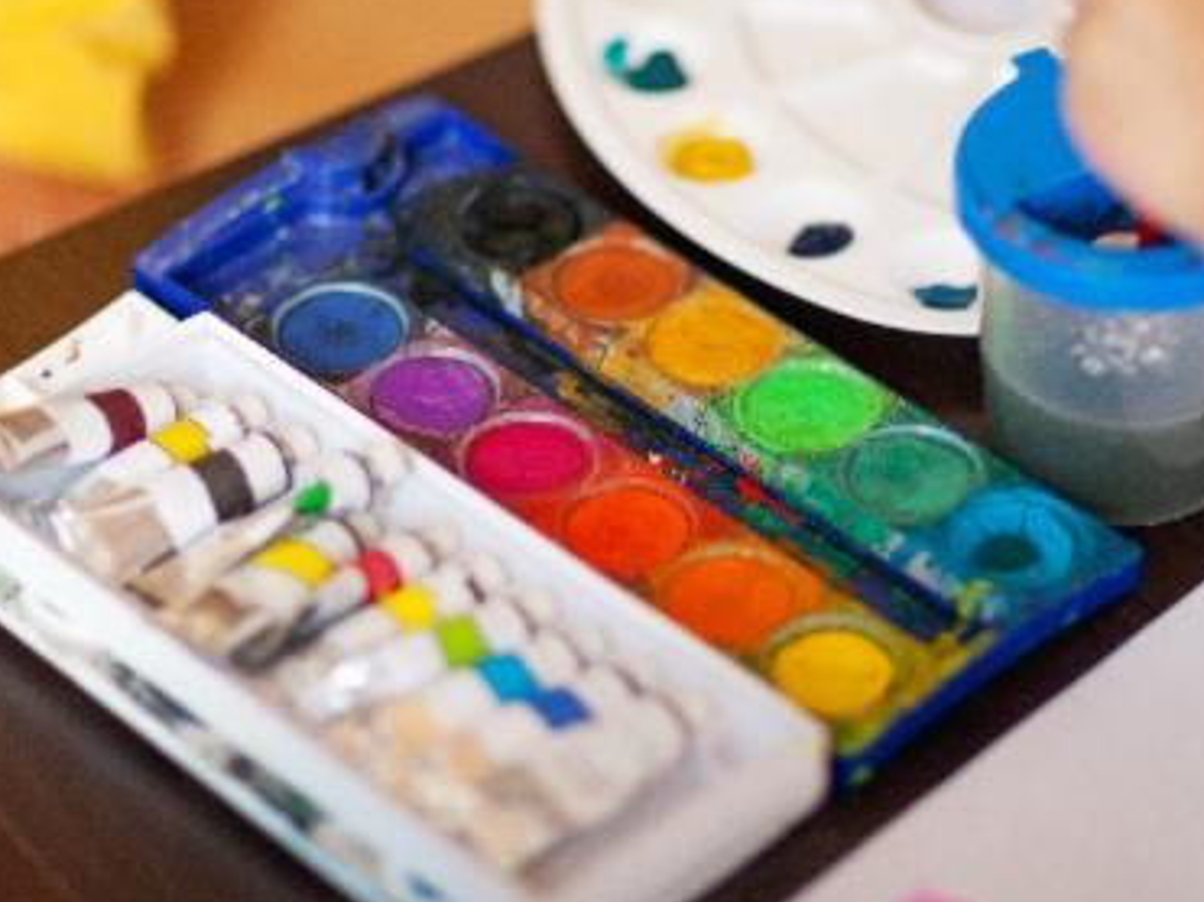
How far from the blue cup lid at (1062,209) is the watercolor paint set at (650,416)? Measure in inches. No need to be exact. 4
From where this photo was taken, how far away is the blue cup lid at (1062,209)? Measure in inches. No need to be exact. 32
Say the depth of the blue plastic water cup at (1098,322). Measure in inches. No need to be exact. 31
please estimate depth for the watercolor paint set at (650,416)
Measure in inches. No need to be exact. 33
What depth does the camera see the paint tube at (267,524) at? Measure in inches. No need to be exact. 30
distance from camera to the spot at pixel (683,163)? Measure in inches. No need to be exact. 36
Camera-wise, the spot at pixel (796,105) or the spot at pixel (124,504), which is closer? spot at pixel (124,504)
